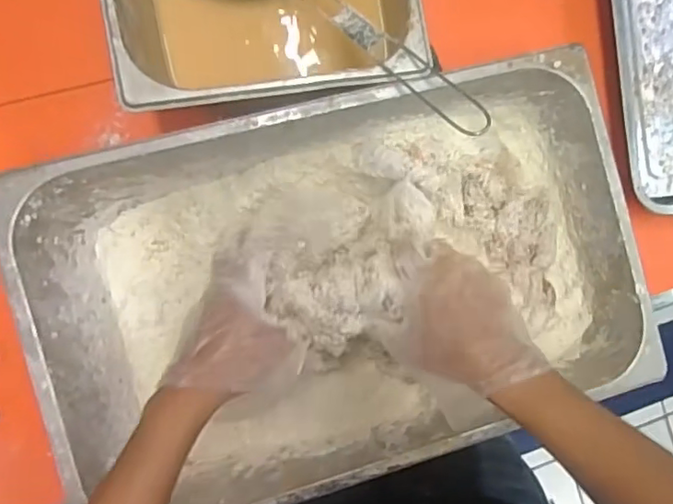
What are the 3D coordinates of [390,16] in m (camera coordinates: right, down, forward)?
(0.059, -0.248, 0.595)

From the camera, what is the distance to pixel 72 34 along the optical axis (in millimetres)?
690

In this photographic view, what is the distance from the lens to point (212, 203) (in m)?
0.622

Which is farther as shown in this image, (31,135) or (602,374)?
(31,135)

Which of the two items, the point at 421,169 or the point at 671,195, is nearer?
the point at 421,169

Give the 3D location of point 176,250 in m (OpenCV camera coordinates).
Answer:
(-0.165, -0.001, 0.638)

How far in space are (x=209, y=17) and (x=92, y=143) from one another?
18.4 cm

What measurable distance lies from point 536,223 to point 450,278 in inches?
6.70

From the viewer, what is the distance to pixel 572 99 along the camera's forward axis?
0.511 meters

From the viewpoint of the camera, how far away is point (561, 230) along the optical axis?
1.981ft

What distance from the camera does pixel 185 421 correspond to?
0.446 metres

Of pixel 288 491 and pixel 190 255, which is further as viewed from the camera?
pixel 190 255

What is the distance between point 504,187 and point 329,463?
32.9cm

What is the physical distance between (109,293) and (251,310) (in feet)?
0.699

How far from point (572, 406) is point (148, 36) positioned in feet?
1.652

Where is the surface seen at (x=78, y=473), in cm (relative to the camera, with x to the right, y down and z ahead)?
(-20.5, 18.0, 50.5)

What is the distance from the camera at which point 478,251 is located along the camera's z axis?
0.626m

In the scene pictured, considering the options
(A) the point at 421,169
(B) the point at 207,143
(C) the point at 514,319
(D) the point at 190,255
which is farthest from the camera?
(D) the point at 190,255

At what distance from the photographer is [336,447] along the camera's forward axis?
555 mm

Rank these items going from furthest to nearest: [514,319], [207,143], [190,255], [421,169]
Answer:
[190,255] → [421,169] → [207,143] → [514,319]

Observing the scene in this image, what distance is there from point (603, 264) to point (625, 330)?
0.070 m

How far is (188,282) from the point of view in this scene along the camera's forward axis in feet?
2.093

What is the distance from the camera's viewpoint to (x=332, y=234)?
0.580 metres
